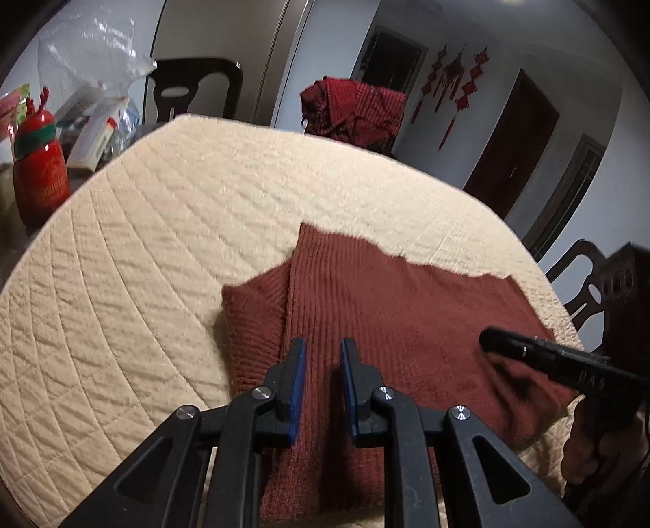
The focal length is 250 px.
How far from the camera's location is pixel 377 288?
7.32 inches

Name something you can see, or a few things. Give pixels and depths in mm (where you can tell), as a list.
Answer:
- red checked cloth [358,110]: 896 mm
- cream quilted cloth [163,252]: 169 mm
- rust-red ribbed knit garment [390,325]: 161 mm
- red bottle [39,179]

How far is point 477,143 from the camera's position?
1.799m

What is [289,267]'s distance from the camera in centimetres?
17.8

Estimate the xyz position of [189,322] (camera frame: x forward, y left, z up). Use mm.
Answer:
(138, 81, -27)

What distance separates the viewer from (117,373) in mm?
99

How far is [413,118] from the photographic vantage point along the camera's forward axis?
8.697 ft

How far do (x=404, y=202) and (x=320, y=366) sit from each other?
13.12 inches

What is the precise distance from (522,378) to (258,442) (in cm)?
22.7

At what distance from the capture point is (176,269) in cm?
16.2

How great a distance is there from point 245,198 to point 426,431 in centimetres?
26.2

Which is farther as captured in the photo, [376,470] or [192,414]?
[376,470]

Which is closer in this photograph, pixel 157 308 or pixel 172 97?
pixel 157 308

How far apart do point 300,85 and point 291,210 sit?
169.9 cm

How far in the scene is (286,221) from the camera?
9.55 inches

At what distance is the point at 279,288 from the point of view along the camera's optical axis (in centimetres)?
15.9

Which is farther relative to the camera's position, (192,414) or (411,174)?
(411,174)

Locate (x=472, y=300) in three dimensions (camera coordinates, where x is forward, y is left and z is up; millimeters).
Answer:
(221, -154, -22)
